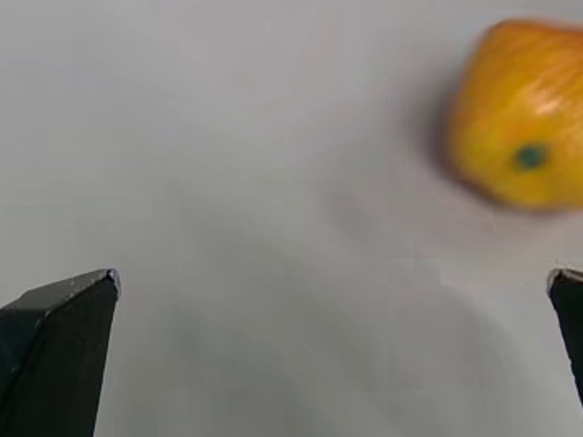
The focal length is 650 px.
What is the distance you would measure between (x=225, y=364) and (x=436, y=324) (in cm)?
5.7

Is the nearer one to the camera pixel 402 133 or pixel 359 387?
pixel 359 387

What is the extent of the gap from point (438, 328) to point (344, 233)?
4.0cm

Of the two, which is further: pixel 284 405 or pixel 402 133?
pixel 402 133

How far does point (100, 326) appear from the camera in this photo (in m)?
0.097

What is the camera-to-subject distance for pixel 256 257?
18.9 centimetres

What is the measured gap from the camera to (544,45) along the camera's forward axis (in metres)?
0.171

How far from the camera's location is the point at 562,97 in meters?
0.166

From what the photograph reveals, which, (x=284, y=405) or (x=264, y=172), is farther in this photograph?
(x=264, y=172)

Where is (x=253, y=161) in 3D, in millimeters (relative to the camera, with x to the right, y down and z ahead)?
(-13, -18, 211)

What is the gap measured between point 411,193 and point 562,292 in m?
0.097

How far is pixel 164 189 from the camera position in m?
0.207

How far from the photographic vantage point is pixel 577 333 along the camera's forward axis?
97mm

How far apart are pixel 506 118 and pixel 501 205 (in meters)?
0.032

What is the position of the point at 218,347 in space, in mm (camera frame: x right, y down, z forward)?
(-20, 35, 171)

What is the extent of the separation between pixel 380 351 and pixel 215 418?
0.151 feet

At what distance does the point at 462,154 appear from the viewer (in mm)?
180

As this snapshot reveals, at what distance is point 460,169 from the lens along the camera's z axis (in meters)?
0.187

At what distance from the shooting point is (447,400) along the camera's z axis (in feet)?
0.514

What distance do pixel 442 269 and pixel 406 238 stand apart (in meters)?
0.014

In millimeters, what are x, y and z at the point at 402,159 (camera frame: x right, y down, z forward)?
(35, -18, 205)
